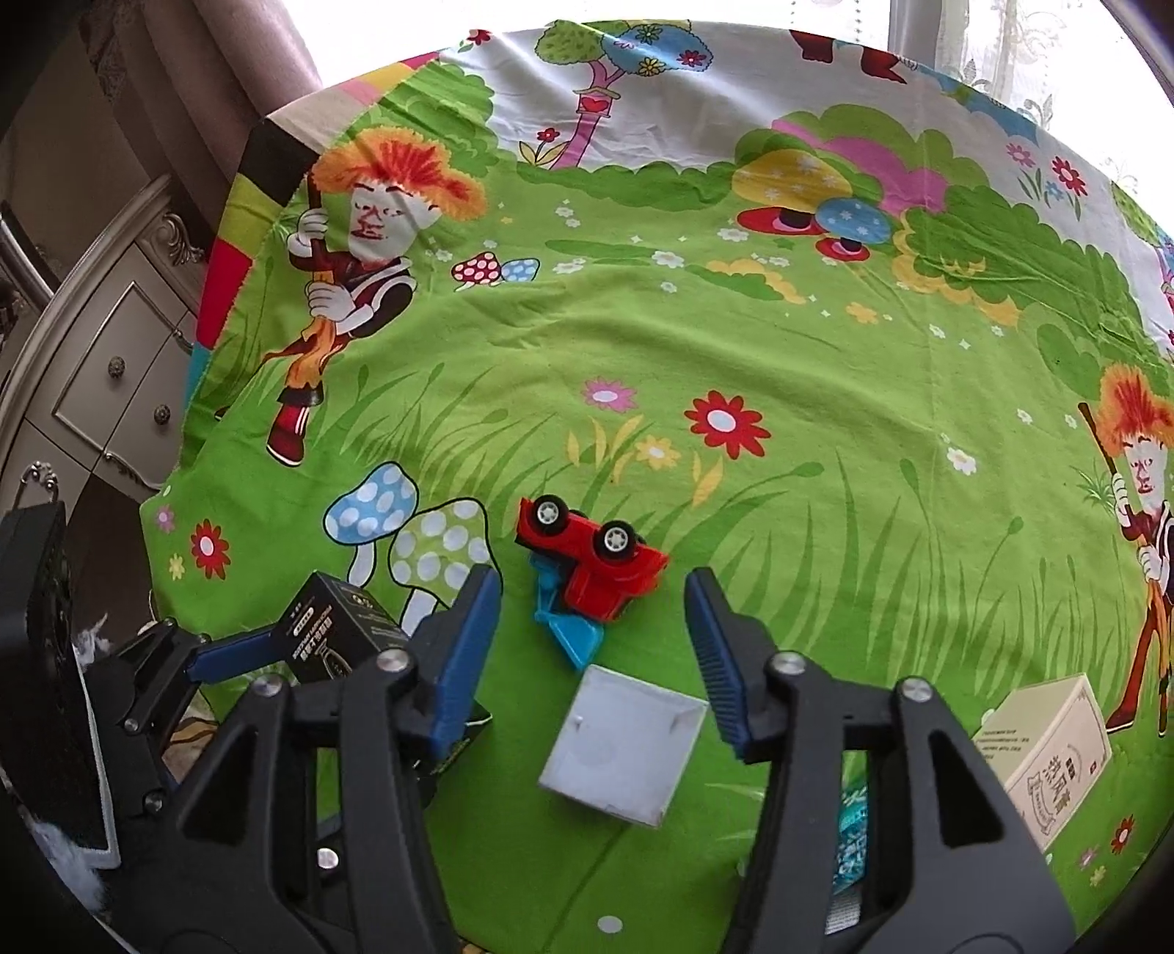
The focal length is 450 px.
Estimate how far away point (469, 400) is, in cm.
22.8
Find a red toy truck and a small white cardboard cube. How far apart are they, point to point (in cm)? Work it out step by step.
Red toy truck: at (613, 568), depth ~ 14.6 cm
Small white cardboard cube: at (621, 750), depth ~ 11.3 cm
Offset in the image plane ~ 5.0 cm
Depth offset = 14.6 - 11.3 = 3.3 cm
Total distance = sqrt(offset in the image plane**2 + depth offset**2) = sqrt(5.0**2 + 3.3**2) = 6.0 cm
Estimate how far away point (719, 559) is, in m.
0.171
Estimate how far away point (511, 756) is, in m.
0.143
